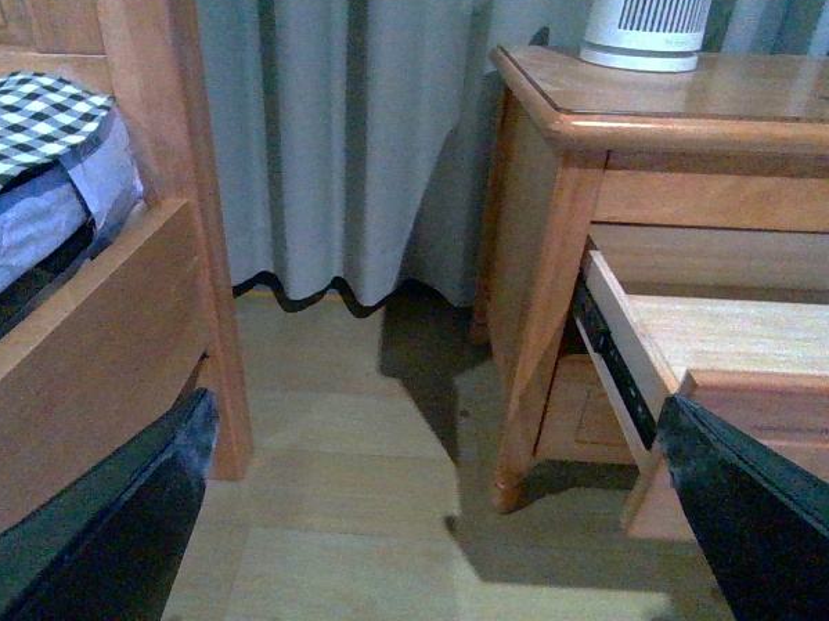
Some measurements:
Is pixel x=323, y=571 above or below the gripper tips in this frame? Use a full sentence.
Pixel x=323, y=571 appears below the gripper tips in the frame.
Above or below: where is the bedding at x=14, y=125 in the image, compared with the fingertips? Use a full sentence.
The bedding at x=14, y=125 appears above the fingertips in the image.
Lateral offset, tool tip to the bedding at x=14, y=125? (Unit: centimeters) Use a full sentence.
The lateral move that lines the hand up with the bedding at x=14, y=125 is 25.6 cm to the left.
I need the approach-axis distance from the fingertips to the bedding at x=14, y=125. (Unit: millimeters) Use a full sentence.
Along the gripper's pointing direction, the bedding at x=14, y=125 lies ahead of the fingertips by 297 mm.
